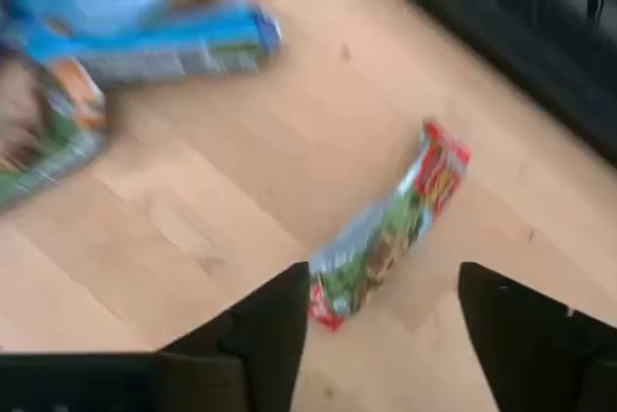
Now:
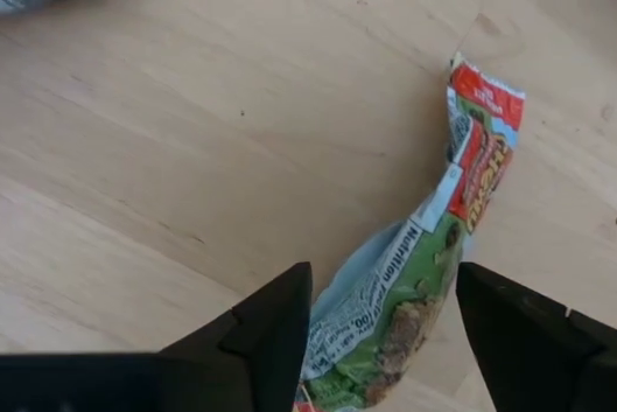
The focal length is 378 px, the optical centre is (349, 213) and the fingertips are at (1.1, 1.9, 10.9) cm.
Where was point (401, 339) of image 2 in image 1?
[378, 251]
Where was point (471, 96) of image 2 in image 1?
[437, 137]
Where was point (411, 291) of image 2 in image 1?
[387, 227]
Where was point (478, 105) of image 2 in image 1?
[440, 143]
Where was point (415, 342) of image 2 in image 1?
[387, 261]
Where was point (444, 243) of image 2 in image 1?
[409, 203]
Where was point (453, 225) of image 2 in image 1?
[415, 196]
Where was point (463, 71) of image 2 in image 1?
[434, 124]
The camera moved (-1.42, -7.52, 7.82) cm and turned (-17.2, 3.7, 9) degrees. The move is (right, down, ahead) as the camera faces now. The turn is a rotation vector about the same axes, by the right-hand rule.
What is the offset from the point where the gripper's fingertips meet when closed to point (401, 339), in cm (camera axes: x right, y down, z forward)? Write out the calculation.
Match in image 1: (378, 251)
Lens distortion: small
Without the rotation = (378, 251) rotated by (17.2, -3.7, -9) degrees = (350, 134)
Disparity in y = 134 - 339 = -205 px
Pixels from centre = 134 - 213 = -79 px
Depth = (focal length · move down - pixels from centre · move ahead) / disparity = (378 · (-7.52) - (-79) · 7.82) / (-205) = (-2842.56 - (-617.78)) / (-205) = -2224.78 / (-205) = 10.9 cm
Right of the camera = (x - centre x) · depth / focal length = (401 - 349) · 10.9 / 378 = 1.5 cm
Down from the camera = (y - centre y) · depth / focal length = (339 - 213) · 10.9 / 378 = 3.6 cm
From the fingertips = (right, down, depth) - fingertips = (1.5, 3.6, 10.9) - (1.1, 1.9, 10.9) = (0.4, 1.7, 0.0) cm
If I closed now, would that point be between the fingertips? maybe
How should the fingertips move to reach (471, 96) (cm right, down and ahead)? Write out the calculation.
Match in image 1: (437, 137)
Lens distortion: small
Without the rotation = (437, 137) rotated by (17.2, -3.7, -9) degrees = (397, -4)
Disparity in y = -4 - 96 = -100 px
Pixels from centre = -4 - 213 = -217 px
Depth = (focal length · move down - pixels from centre · move ahead) / disparity = (378 · (-7.52) - (-217) · 7.82) / (-100) = (-2842.56 - (-1696.94)) / (-100) = -1145.62 / (-100) = 11.5 cm
Right of the camera = (x - centre x) · depth / focal length = (471 - 349) · 11.5 / 378 = 3.7 cm
Down from the camera = (y - centre y) · depth / focal length = (96 - 213) · 11.5 / 378 = -3.6 cm
From the fingertips = (right, down, depth) - fingertips = (3.7, -3.6, 11.5) - (1.1, 1.9, 10.9) = (2.6, -5.5, 0.6) cm
If I closed now, would that point be between the fingertips? no
